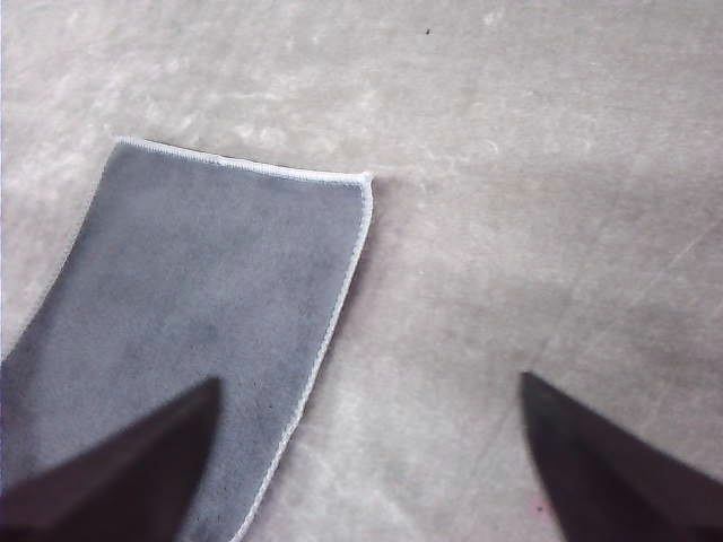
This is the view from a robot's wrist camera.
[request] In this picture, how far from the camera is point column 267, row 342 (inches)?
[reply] Approx. 11.2 in
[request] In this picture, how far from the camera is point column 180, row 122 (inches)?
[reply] Approx. 15.1 in
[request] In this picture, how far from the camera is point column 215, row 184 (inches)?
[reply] Approx. 13.6 in
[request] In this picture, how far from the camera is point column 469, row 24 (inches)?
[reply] Approx. 12.4 in
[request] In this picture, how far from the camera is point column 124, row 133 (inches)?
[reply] Approx. 15.9 in
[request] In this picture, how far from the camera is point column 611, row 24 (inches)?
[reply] Approx. 10.9 in
